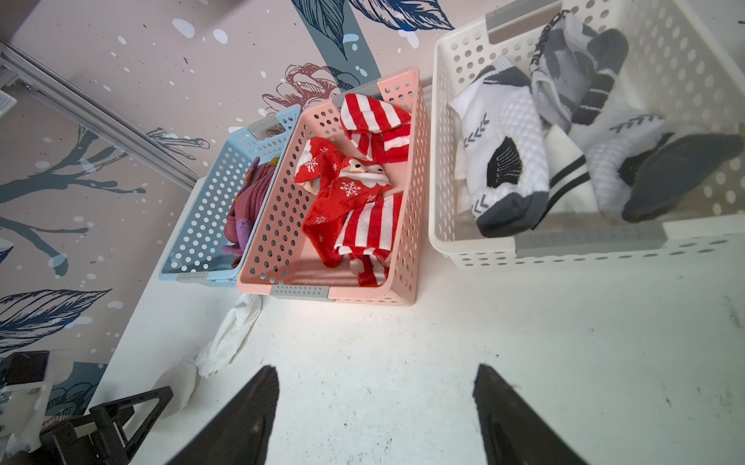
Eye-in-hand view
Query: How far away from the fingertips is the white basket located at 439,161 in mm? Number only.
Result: 226
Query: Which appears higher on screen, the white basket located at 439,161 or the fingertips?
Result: the white basket located at 439,161
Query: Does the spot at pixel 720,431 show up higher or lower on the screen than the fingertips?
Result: lower
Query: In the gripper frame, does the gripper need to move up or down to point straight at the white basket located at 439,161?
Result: up
